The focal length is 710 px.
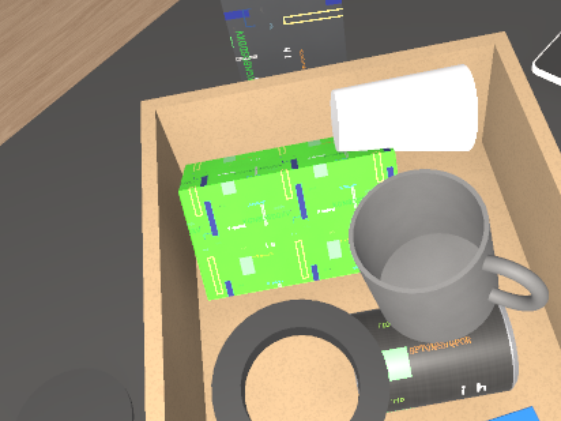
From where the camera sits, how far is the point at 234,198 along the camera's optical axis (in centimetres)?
53.6

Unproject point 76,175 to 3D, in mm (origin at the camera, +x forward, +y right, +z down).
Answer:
(715, -202, -35)

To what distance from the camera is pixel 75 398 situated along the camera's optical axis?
0.568 m

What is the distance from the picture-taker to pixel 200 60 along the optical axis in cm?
78.8

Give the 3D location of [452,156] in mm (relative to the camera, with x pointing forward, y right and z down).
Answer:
(656, 159, -50)

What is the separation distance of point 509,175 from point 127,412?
1.195 feet

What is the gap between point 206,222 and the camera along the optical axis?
54.3 cm

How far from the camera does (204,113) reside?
59.1cm

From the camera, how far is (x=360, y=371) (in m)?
0.447

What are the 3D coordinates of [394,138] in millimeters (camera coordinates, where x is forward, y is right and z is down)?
(523, 84, -53)

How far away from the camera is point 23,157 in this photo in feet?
2.430

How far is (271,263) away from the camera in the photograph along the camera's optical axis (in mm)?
559

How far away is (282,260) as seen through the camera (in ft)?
1.831
